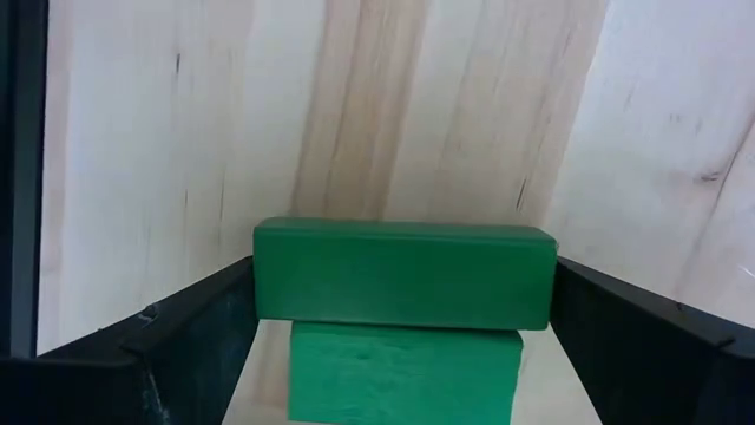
(1) How long is a straight line from the fingertips to the green block located at 345,272 in cm?
Solution: 3.1 cm, roughly.
